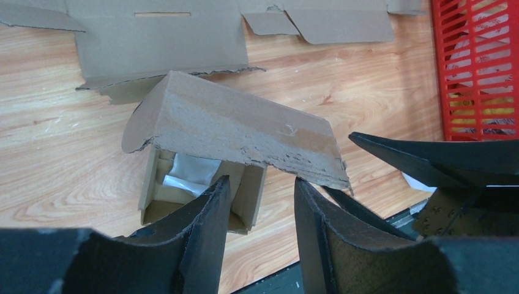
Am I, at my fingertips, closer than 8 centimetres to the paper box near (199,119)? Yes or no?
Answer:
Yes.
